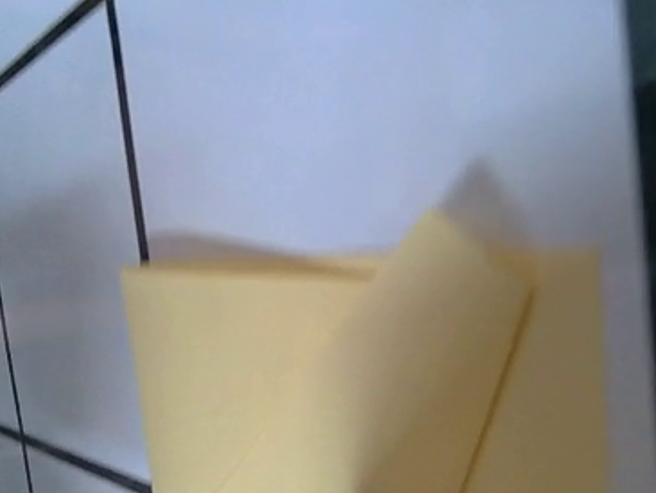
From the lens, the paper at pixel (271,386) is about 4.3 inches away.
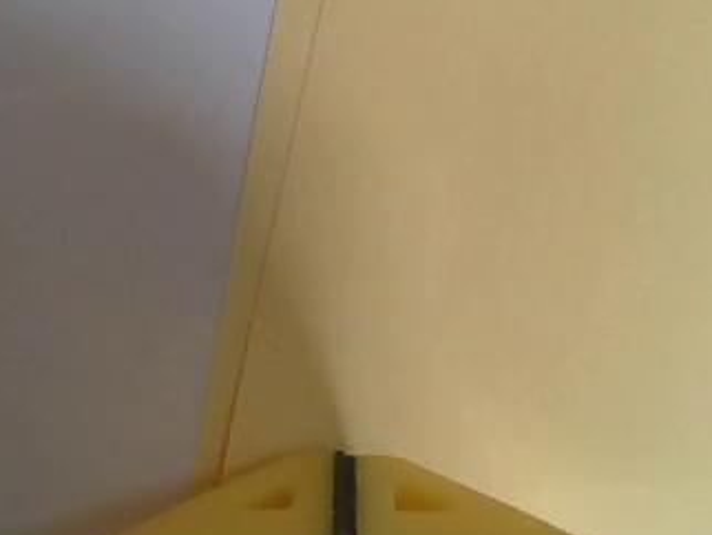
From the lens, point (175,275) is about 3.2 inches away.
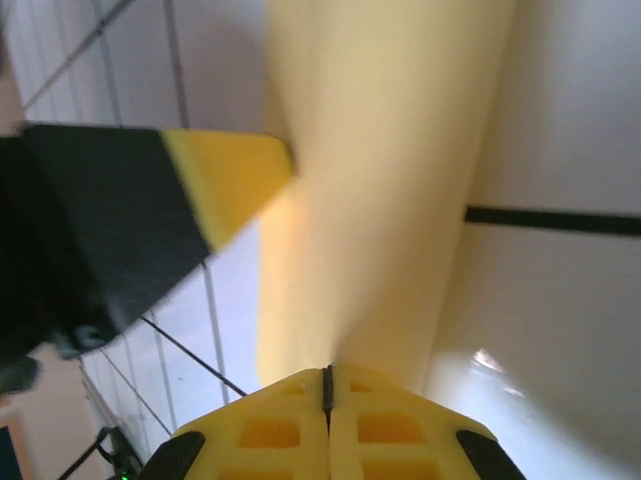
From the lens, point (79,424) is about 26.5 inches away.
